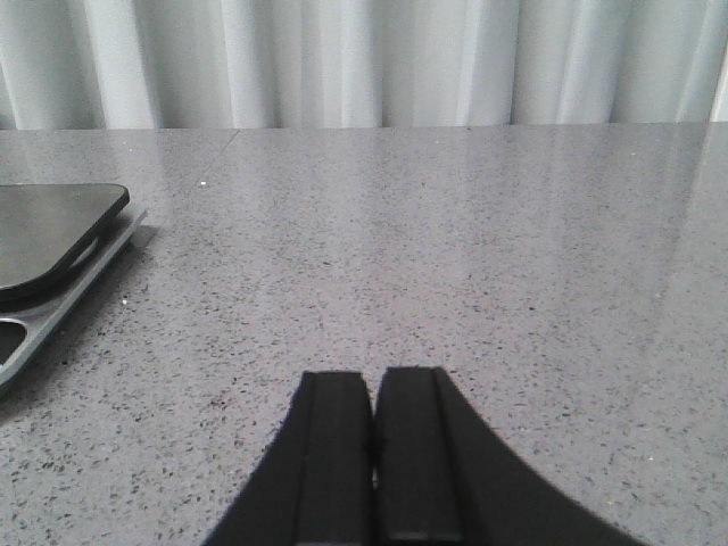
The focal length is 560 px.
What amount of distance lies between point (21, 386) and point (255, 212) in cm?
21.5

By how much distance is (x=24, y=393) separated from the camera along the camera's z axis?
245 mm

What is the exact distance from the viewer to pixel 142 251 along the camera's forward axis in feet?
1.215

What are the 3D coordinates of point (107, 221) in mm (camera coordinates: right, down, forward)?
(-149, -23, 332)

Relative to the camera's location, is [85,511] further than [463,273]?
No

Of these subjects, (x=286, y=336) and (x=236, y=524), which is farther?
(x=286, y=336)

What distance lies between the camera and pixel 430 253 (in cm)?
36.3

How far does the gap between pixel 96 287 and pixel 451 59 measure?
0.482 meters

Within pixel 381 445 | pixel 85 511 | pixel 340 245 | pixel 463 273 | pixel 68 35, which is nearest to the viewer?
pixel 381 445

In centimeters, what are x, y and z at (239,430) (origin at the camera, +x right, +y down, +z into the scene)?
(-4.8, 6.8, 22.3)

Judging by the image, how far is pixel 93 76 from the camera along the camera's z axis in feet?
2.239

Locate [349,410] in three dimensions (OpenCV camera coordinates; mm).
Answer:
(-2, 25, 94)

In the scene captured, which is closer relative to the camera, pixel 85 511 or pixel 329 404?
pixel 329 404

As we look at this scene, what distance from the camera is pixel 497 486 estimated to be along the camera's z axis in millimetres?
71

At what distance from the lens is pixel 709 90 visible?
66.0cm

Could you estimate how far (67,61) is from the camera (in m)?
0.673

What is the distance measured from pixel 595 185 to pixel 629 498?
332 millimetres

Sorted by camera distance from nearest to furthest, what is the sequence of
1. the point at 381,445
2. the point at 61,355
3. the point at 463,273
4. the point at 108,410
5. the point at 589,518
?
the point at 589,518
the point at 381,445
the point at 108,410
the point at 61,355
the point at 463,273

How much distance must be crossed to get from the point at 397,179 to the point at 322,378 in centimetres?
40.6

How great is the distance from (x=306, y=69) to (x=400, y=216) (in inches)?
12.60

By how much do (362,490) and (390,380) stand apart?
0.100 ft

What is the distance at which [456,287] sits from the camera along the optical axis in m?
0.322

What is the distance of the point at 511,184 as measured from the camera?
47.9cm
